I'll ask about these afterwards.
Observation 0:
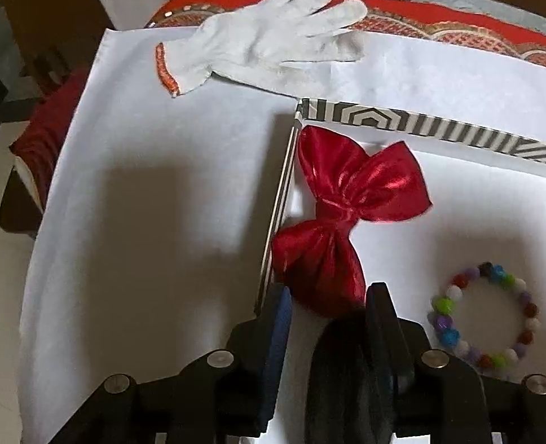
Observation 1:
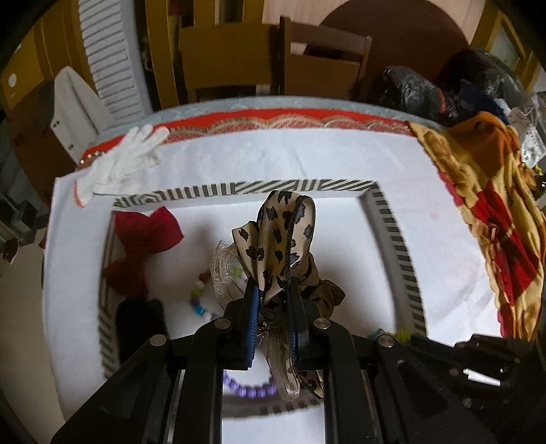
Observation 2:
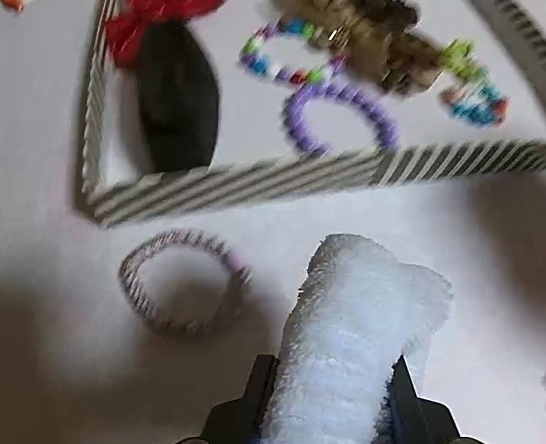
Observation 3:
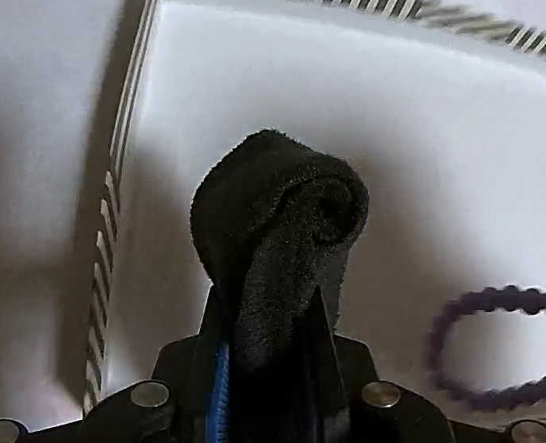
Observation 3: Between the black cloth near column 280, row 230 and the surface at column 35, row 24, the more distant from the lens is the surface at column 35, row 24.
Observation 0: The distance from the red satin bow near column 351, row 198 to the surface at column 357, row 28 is 7.6 inches.
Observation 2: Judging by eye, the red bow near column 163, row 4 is 11.2 inches from the camera.
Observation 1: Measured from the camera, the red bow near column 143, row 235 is 7.7 inches away.
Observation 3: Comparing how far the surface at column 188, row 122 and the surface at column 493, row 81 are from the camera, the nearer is the surface at column 188, row 122.
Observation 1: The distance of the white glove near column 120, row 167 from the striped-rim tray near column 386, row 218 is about 15.3 inches.
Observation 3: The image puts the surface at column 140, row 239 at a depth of 8.3 inches.
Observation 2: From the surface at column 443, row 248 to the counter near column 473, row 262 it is 0.8 inches.
